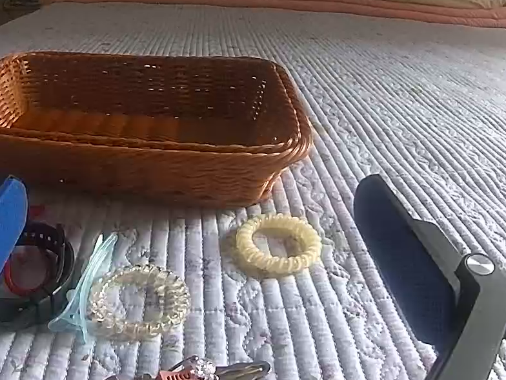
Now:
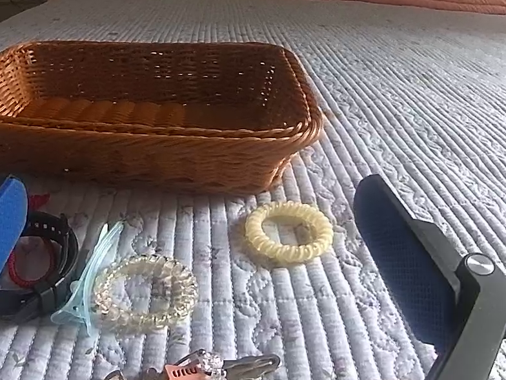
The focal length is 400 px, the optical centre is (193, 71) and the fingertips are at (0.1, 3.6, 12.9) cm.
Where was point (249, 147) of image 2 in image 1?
[240, 162]
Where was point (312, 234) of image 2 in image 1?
[301, 246]
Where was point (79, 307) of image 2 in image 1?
[76, 315]
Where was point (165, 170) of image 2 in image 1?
[158, 183]
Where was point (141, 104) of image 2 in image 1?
[134, 117]
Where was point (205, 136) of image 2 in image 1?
[197, 150]
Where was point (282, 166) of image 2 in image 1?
[272, 180]
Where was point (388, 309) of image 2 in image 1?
[374, 319]
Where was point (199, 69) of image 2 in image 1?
[191, 83]
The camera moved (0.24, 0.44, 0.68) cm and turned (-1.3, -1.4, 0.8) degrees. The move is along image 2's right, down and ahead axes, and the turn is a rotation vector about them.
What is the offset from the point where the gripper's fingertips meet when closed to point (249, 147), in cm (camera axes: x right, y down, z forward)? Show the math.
In image 1: (240, 162)
Lens distortion: small
Without the rotation = (240, 162) rotated by (1.3, 1.4, -0.8) degrees = (251, 152)
Parallax in y = 152 - 147 = 5 px, too small to triangulate
Depth ≈ 22.0 cm
Right of the camera ≈ 3.2 cm
Down from the camera ≈ 4.3 cm
From the fingertips = (right, down, depth) - fingertips = (3.2, 4.3, 22.0) - (0.1, 3.6, 12.9) = (3.1, 0.7, 9.1) cm
If I closed now, would that point be between the fingertips? no
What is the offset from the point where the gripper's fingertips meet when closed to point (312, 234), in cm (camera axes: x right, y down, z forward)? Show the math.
In image 1: (301, 246)
Lens distortion: too large to triangulate
Depth ≈ 22.7 cm
Right of the camera ≈ 7.5 cm
Down from the camera ≈ 10.2 cm
From the fingertips = (right, down, depth) - fingertips = (7.5, 10.2, 22.7) - (0.1, 3.6, 12.9) = (7.4, 6.6, 9.8) cm
If I closed now, would that point be between the fingertips? no
